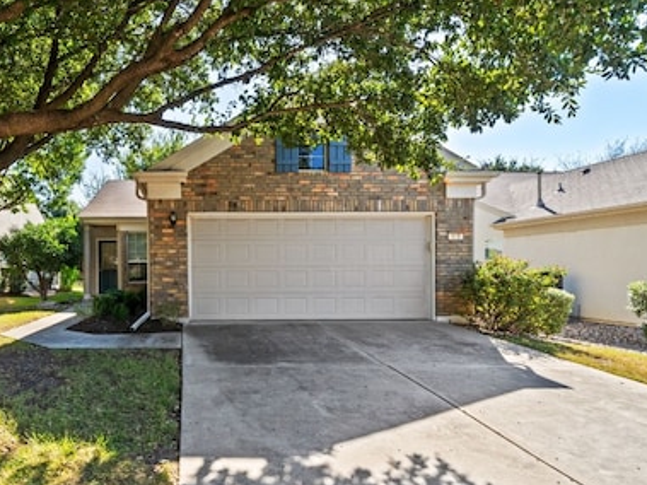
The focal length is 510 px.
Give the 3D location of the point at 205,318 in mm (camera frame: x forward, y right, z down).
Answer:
(10468, -2484, 1574)

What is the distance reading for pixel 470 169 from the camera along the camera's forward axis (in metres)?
11.3

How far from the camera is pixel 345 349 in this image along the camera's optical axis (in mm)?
8161

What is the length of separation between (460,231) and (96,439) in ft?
29.1

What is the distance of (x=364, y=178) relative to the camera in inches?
432

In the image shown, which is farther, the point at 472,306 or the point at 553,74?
the point at 472,306

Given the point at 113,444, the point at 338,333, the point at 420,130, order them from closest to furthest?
1. the point at 113,444
2. the point at 420,130
3. the point at 338,333

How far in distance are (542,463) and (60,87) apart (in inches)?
341

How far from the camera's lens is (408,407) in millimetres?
5356

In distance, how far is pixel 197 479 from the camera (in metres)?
3.48

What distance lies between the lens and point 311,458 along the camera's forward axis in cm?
396

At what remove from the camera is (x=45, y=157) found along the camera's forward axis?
11128 mm

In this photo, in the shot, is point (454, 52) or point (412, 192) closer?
point (454, 52)

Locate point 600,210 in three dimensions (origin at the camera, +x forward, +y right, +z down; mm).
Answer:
(14006, 6889, -827)

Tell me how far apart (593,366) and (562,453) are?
3995 mm

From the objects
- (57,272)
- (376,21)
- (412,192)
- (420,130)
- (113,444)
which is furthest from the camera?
(57,272)

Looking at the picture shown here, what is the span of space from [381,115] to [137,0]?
367 cm

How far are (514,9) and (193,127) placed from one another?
12.9 feet

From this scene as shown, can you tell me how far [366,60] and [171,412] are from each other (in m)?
5.11

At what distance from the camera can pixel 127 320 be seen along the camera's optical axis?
10.0 metres

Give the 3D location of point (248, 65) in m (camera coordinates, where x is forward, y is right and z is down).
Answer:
(7.76, -1.19, -2.74)

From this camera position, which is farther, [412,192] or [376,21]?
[412,192]

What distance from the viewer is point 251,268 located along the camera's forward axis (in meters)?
10.7
